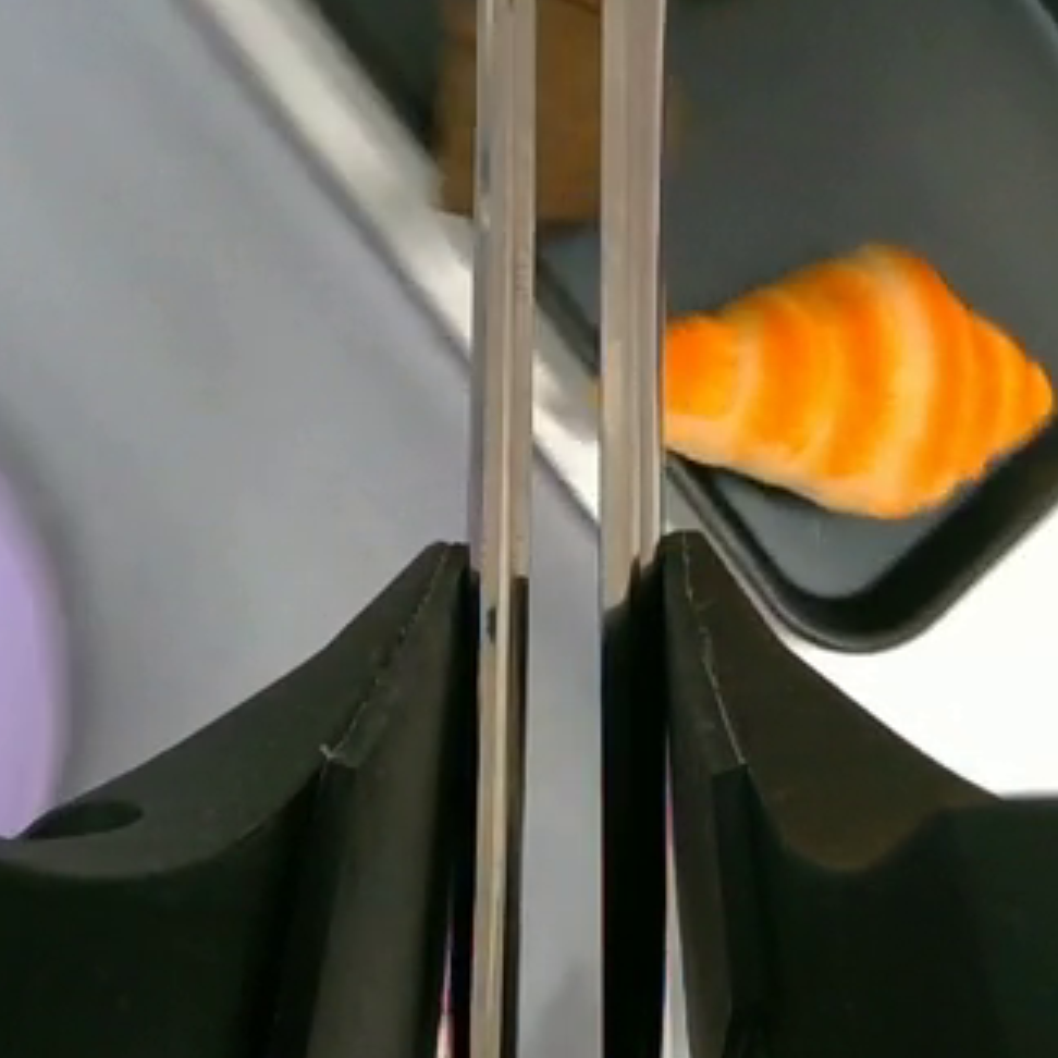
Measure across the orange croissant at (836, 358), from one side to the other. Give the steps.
Physical size ≈ 7.8 cm
Edge pixels: (802, 271), (898, 517)
Size in the image = sqrt((898 - 802)^2 + (517 - 271)^2) = 264 px
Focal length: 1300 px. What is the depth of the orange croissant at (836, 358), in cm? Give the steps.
Distance = focal length * physical size / size in the image = 1300 * 7.8 / 264 = 38.4 cm
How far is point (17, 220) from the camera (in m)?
0.359
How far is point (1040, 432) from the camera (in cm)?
43.3
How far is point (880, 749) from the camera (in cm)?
8.4
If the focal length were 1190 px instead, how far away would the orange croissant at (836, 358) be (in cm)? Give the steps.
Distance = focal length * physical size / size in the image = 1190 * 7.8 / 264 = 35.2 cm
